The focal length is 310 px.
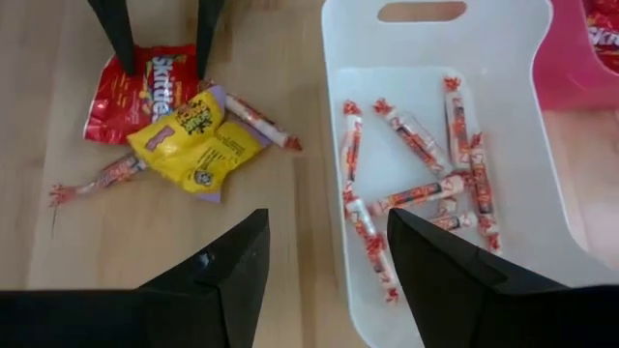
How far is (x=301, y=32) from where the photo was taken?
26.0 centimetres

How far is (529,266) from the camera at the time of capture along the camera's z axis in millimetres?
198

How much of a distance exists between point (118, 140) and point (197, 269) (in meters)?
0.200

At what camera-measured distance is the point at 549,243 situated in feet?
0.609

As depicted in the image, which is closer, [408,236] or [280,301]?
[408,236]

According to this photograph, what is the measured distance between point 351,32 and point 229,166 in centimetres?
12.2

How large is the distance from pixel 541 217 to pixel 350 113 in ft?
0.459

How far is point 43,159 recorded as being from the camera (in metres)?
0.221

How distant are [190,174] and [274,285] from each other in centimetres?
9.4

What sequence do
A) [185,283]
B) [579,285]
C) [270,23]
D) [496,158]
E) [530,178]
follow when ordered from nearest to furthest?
[185,283] < [579,285] < [530,178] < [496,158] < [270,23]

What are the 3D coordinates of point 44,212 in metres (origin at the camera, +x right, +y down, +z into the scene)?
(-0.181, 0.028, 0.213)

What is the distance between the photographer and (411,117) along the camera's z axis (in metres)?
0.230

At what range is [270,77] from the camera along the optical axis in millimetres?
248

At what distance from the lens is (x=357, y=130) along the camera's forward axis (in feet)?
0.752

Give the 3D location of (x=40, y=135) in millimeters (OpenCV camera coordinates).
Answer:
(-193, -26, 225)

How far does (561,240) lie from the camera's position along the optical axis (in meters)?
0.179

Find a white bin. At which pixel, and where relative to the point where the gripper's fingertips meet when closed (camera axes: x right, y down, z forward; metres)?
[542, 145], offset (0.133, -0.035, 0.081)

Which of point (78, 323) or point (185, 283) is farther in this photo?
point (185, 283)
